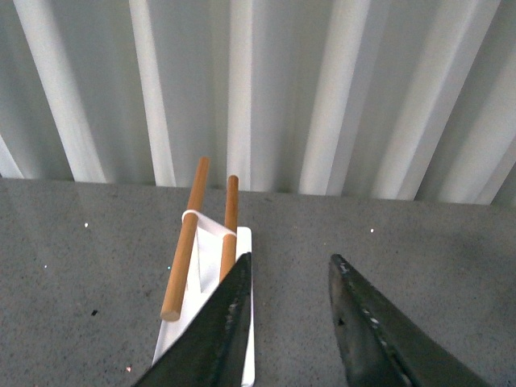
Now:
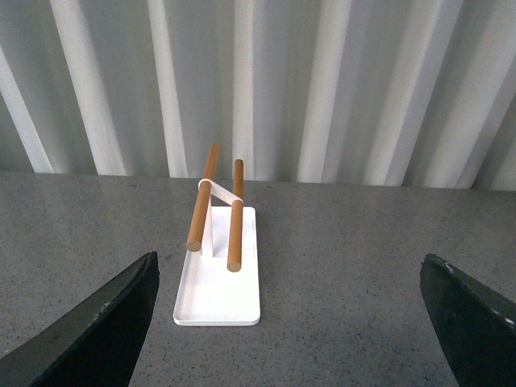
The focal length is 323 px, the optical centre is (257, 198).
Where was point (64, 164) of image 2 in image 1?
[34, 168]
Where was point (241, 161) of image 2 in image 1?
[236, 177]
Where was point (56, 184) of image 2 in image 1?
[25, 192]
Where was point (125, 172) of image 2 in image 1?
[104, 179]
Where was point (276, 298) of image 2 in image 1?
[274, 351]
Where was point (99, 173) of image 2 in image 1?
[76, 179]
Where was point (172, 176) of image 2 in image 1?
[158, 184]
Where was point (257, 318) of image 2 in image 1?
[251, 381]
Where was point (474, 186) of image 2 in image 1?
[495, 201]
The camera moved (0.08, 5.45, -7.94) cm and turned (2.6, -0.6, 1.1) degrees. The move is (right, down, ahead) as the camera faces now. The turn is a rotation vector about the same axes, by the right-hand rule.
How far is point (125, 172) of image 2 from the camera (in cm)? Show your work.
Same point in image 1: (104, 179)
Lens distortion: small
With the camera's turn undone = (104, 179) rotated by (-2.6, 0.6, -1.1) degrees = (108, 197)
Parallax in y = 197 − 172 = 25 px
Pixels from centre = 197 − 198 = -1 px
Depth = (focal length × move down − pixels from centre × move ahead) ÷ parallax = (323 × 5.45 − (-1) × (-7.94)) ÷ 25 = (1760.35 − 7.94) ÷ 25 = 1752.41 ÷ 25 = 70.1 cm
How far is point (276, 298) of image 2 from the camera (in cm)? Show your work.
Same point in image 1: (274, 351)
Lens distortion: small
With the camera's turn undone = (274, 351) rotated by (-2.6, 0.6, -1.1) degrees = (281, 369)
Parallax in y = 369 − 298 = 71 px
Pixels from centre = 369 − 198 = 171 px
Depth = (focal length × move down − pixels from centre × move ahead) ÷ parallax = (323 × 5.45 − 171 × (-7.94)) ÷ 71 = (1760.35 − (-1357.74)) ÷ 71 = 3118.09 ÷ 71 = 43.9 cm
